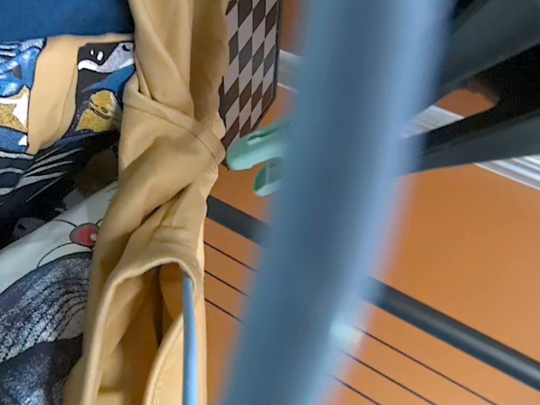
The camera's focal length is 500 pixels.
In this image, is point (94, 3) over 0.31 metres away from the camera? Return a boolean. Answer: False
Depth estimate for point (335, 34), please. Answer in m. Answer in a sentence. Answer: As far as I can tell, point (335, 34) is 0.050 metres from the camera.
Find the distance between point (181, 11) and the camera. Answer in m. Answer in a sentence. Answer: Along the camera's viewing axis, point (181, 11) is 0.249 metres out.
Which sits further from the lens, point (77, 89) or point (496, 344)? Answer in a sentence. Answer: In this photo, of point (496, 344) and point (77, 89), the more distant one is point (496, 344).
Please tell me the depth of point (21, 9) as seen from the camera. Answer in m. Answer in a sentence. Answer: Looking through the camera, point (21, 9) is about 0.196 metres away.
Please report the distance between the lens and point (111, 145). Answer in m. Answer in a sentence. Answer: The distance from the camera to point (111, 145) comes out to 0.253 metres.
